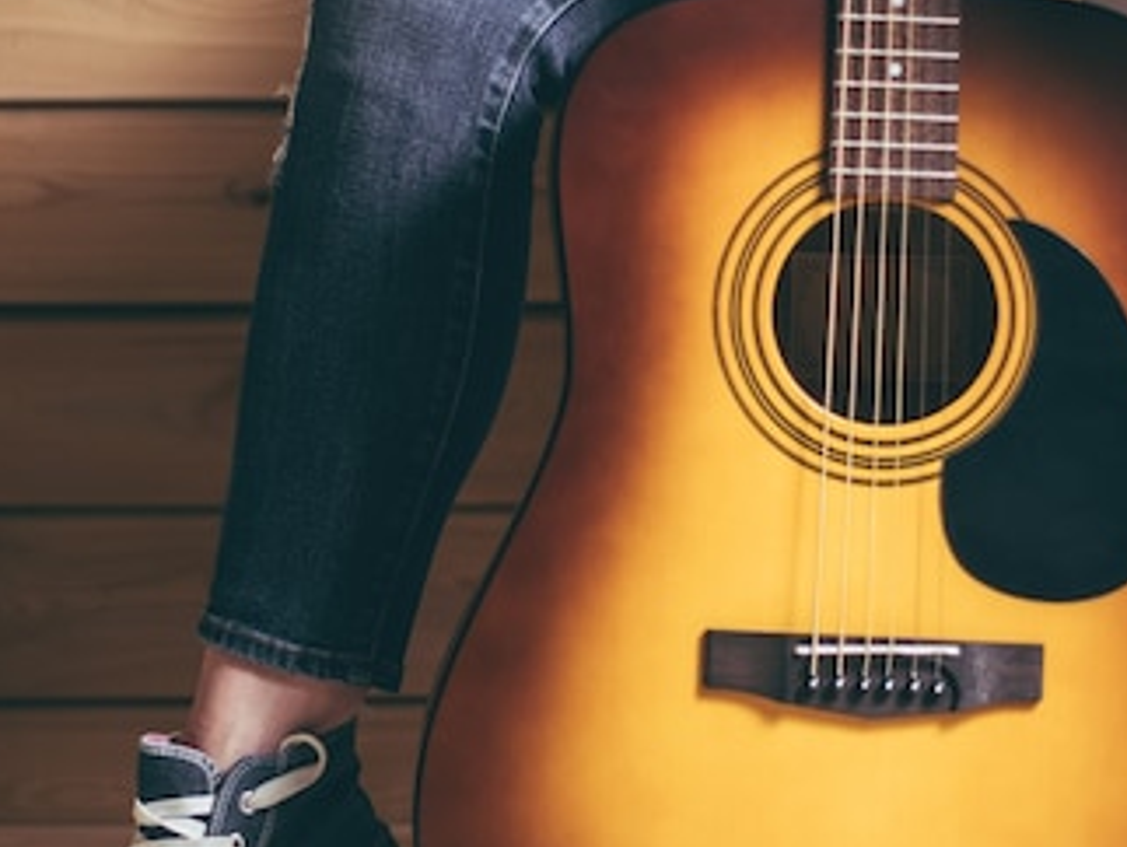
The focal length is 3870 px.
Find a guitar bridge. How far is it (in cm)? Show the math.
Location: (873, 673)
Edges: (705, 666), (1041, 680)
Size in the image = sqrt((1041 - 705)^2 + (680 - 666)^2) = 336 px
True size ≈ 15.0 cm
Depth = focal length * true size / size in the image = 3870 * 15.0 / 336 = 172.8 cm
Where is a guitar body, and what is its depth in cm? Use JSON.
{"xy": [953, 516], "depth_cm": 174.7}
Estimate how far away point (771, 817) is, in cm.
172.5
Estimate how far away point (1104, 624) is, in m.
1.74
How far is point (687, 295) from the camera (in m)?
1.75
